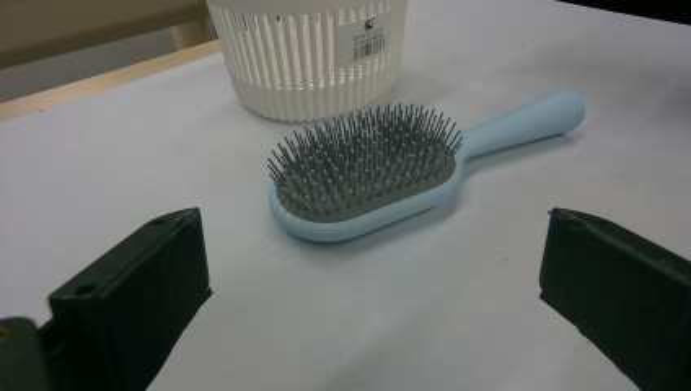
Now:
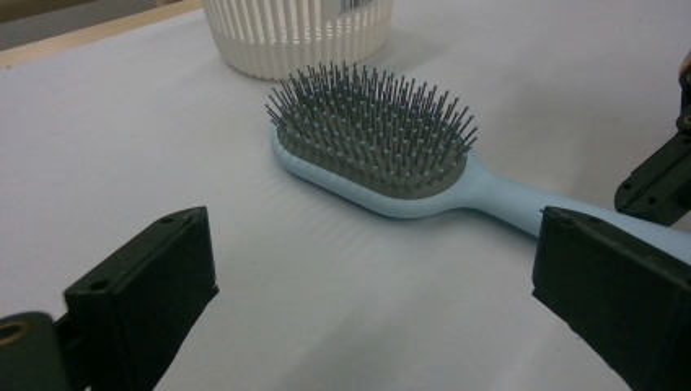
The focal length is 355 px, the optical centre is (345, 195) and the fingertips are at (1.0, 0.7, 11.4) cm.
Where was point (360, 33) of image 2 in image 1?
[371, 78]
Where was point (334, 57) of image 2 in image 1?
[347, 101]
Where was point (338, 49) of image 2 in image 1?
[350, 93]
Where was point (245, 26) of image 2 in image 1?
[261, 70]
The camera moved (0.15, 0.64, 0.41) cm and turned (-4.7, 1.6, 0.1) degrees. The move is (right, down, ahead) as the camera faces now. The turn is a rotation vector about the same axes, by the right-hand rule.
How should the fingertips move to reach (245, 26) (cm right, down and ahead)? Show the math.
In image 1: (261, 70)
Lens distortion: small
Corrected for the turn = (261, 70) rotated by (4.7, -1.6, -0.1) degrees = (247, 35)
Parallax in y = 35 − 26 = 9 px, too small to triangulate
Depth ≈ 23.9 cm
Right of the camera = (x − centre x) × depth / focal length = (245 − 345) × 23.9 / 355 = -6.7 cm
Down from the camera = (y − centre y) × depth / focal length = (26 − 195) × 23.9 / 355 = -11.4 cm
Offset = (right, down, depth) − fingertips = (-6.7, -11.4, 23.9) − (1.0, 0.7, 11.4) = (-7.7, -12.1, 12.5) cm
Between the fingers? no
